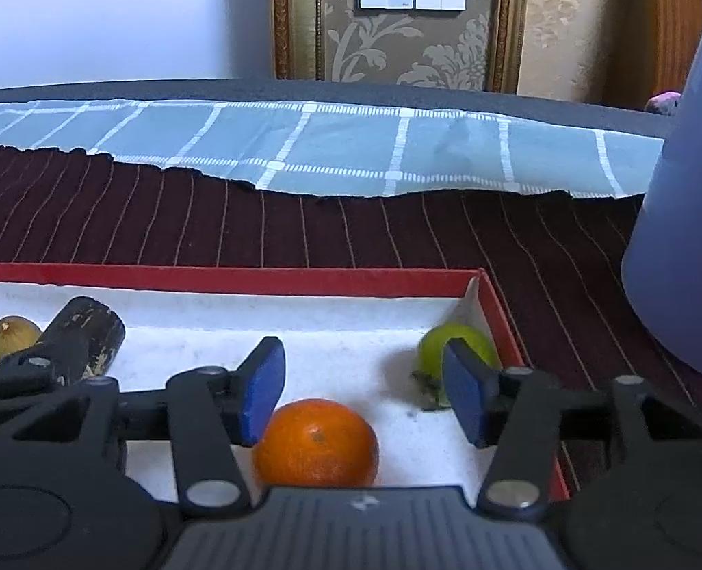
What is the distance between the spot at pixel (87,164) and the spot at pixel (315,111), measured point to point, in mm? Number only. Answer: 208
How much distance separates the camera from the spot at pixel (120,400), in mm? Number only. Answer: 87
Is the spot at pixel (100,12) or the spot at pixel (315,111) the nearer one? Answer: spot at pixel (315,111)
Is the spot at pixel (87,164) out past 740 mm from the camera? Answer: no
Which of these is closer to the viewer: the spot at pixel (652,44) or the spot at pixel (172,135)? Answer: spot at pixel (172,135)
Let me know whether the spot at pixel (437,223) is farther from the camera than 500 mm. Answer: no
